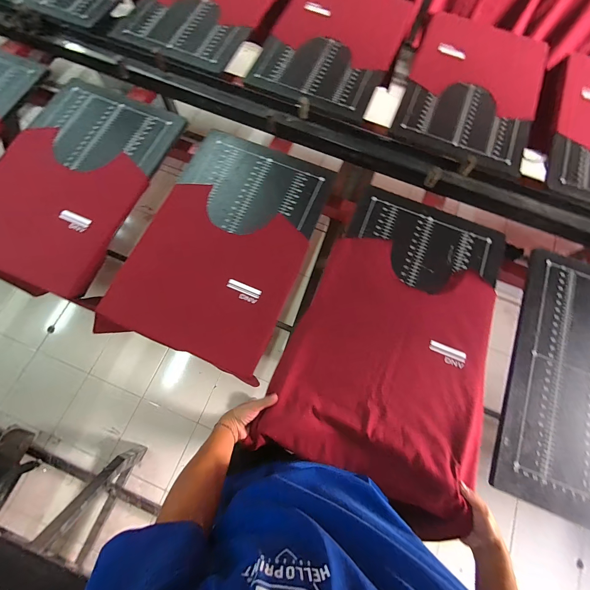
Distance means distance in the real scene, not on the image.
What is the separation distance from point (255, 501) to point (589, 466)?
72.3 centimetres

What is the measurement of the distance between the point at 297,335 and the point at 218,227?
0.358m

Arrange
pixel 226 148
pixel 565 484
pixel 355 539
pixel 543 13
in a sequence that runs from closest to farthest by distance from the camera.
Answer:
pixel 355 539 → pixel 565 484 → pixel 226 148 → pixel 543 13

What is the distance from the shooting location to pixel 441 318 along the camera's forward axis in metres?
0.687

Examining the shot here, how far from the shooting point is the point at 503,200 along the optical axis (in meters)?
0.826

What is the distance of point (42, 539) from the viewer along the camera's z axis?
864mm

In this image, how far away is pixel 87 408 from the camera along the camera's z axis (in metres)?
1.470

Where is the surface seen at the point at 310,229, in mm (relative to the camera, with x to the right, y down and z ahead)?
(43, -176, 763)

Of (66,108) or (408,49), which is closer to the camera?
(66,108)

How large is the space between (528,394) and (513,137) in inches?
30.07

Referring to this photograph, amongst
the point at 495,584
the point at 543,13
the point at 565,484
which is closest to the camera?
the point at 495,584

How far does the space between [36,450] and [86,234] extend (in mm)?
1244

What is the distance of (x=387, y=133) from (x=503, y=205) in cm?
40.0

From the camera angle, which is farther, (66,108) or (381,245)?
(66,108)

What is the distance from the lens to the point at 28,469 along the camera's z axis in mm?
1276

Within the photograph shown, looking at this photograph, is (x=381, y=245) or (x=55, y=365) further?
(x=55, y=365)

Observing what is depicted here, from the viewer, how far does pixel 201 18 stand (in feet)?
3.317

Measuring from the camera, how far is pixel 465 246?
0.755 metres

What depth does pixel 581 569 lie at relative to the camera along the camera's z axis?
1.331 metres

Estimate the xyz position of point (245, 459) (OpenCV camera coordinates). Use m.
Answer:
(-0.128, 0.428, 0.734)

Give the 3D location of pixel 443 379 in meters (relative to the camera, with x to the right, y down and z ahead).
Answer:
(0.338, 0.193, 0.644)

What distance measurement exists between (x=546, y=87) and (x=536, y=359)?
1.091 meters

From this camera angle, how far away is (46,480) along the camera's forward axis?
4.420ft
